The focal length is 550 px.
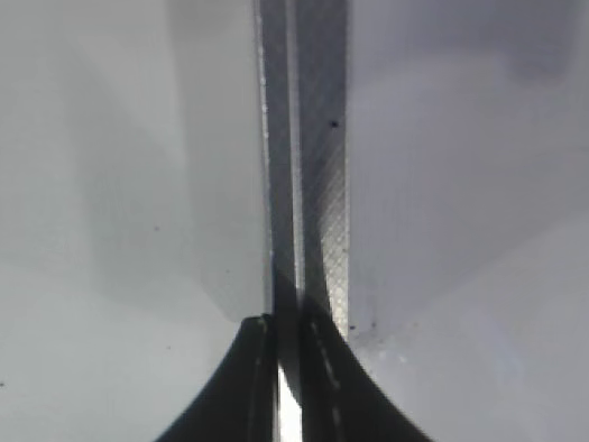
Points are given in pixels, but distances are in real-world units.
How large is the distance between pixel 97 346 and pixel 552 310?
0.113 metres

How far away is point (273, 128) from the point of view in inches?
4.54

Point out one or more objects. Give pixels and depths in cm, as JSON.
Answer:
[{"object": "frame rail", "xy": [305, 164], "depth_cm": 11.7}, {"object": "tabletop", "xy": [75, 185], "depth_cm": 12.1}]

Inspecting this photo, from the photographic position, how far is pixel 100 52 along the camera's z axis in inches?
4.41

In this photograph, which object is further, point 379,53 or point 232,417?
point 379,53

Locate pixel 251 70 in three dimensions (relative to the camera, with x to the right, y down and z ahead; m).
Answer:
(-0.009, -0.031, 0.112)

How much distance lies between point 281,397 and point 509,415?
0.209 feet

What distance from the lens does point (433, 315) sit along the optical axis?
13.7cm

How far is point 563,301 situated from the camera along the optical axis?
0.457 feet

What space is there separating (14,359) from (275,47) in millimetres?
97

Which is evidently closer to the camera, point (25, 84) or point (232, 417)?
point (232, 417)

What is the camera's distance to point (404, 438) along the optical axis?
0.246ft

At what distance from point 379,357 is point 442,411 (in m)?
0.026

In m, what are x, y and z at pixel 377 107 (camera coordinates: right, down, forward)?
(0.017, -0.024, 0.117)

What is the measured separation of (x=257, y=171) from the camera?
120 millimetres

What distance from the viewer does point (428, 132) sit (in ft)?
0.394

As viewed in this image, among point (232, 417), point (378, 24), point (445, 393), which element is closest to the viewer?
point (232, 417)

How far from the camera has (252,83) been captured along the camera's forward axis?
0.371ft
